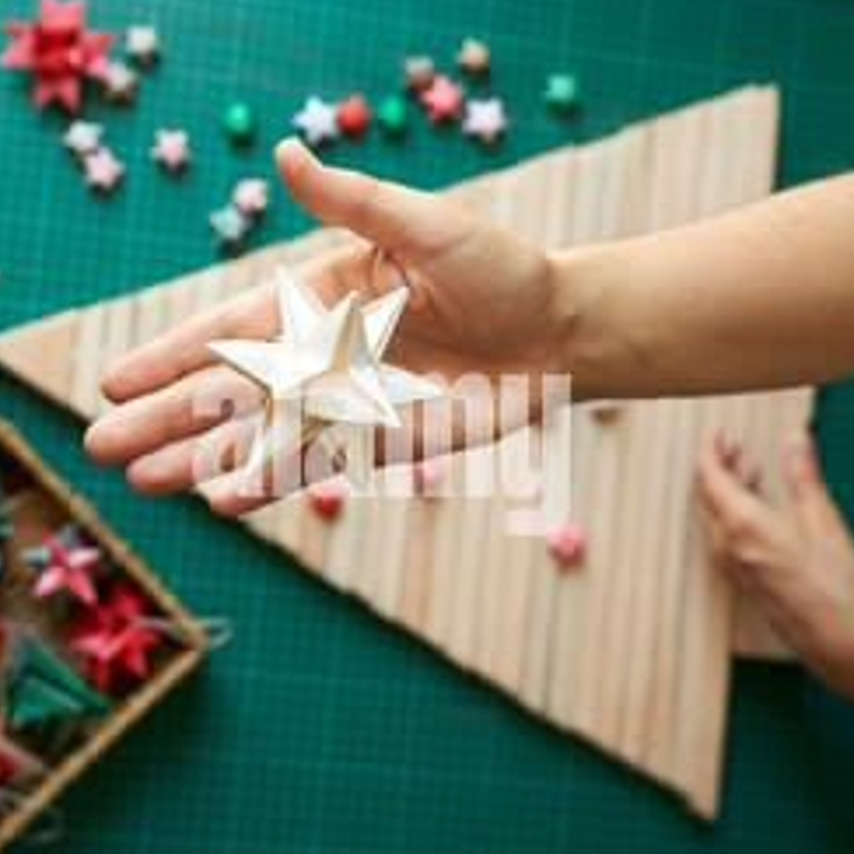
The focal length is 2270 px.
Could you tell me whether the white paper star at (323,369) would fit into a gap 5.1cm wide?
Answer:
no
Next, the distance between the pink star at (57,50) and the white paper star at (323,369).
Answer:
33.9cm
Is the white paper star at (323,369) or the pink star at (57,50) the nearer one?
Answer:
the white paper star
